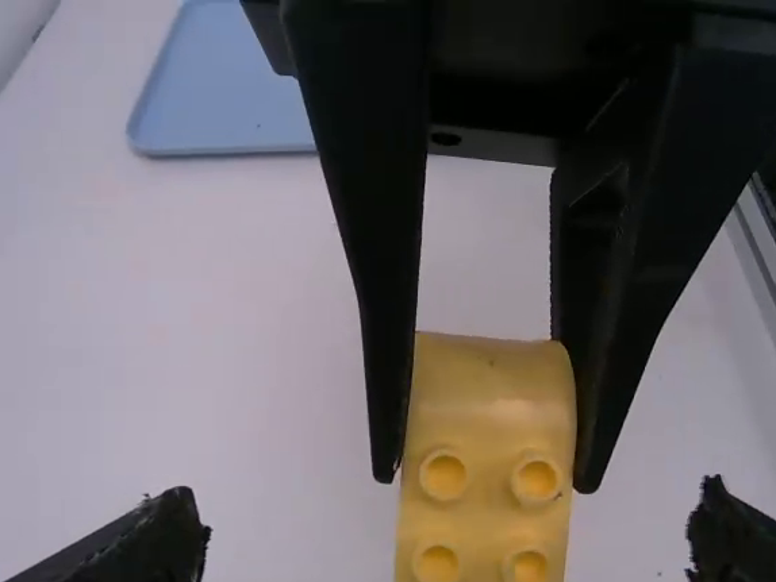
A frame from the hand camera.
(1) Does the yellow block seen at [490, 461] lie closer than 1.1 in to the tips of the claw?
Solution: Yep.
